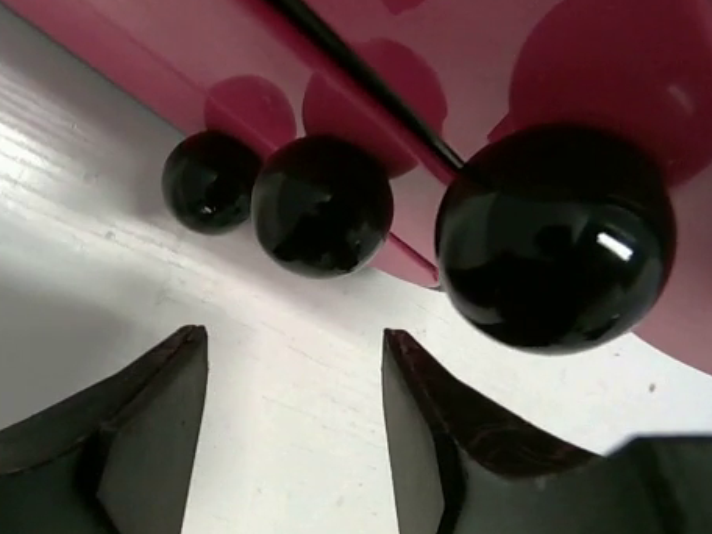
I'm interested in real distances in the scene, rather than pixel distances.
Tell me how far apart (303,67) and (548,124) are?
42mm

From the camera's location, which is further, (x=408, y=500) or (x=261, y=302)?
(x=261, y=302)

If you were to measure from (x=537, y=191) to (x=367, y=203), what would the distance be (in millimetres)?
50

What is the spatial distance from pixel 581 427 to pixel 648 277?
1.084ft

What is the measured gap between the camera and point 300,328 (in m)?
0.25

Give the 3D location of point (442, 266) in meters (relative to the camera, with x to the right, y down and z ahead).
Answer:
(0.013, 0.000, 0.092)

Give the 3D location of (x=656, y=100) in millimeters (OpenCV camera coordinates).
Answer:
(34, -19, 72)

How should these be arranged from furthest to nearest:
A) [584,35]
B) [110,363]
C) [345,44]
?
[110,363]
[345,44]
[584,35]

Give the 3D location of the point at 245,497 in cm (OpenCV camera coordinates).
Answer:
(-4.5, 9.4, 24.6)

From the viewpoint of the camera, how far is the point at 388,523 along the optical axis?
0.973 feet

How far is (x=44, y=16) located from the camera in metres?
0.15

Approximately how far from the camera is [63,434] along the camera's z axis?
0.259 feet

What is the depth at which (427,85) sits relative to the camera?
0.304ft

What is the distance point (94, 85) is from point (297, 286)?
0.343 feet

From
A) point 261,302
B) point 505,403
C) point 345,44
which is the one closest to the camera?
point 345,44

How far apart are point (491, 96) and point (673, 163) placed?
0.03 m

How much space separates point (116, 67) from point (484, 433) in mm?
139

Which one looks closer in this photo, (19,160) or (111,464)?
(111,464)

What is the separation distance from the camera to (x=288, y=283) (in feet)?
0.79

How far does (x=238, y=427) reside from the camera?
23.9 cm

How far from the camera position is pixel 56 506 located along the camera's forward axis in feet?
0.21

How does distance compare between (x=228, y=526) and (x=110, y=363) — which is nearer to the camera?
(x=110, y=363)

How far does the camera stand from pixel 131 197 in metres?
0.20
